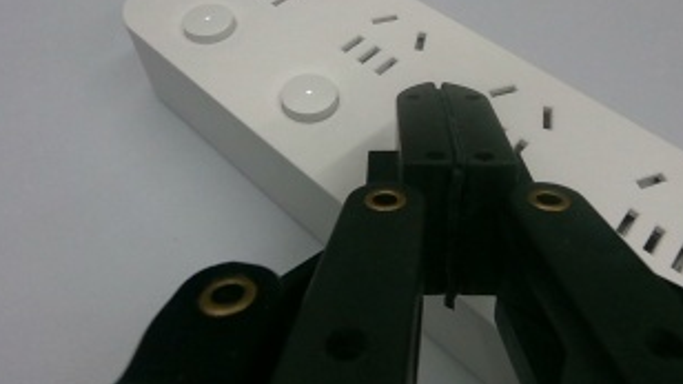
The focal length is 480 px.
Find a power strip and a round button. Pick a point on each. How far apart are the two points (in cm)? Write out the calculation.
Power strip: at (284, 45), depth ≈ 13.7 cm
Round button: at (311, 92), depth ≈ 12.5 cm
Difference across the image ≈ 1.8 cm
Depth difference = 13.7 − 12.5 = 1.2 cm
Total distance = √(difference across the image² + depth difference²) = √(1.8² + 1.2²) = 2.2 cm
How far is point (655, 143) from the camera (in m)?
0.12
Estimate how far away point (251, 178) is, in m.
0.14
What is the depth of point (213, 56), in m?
0.13
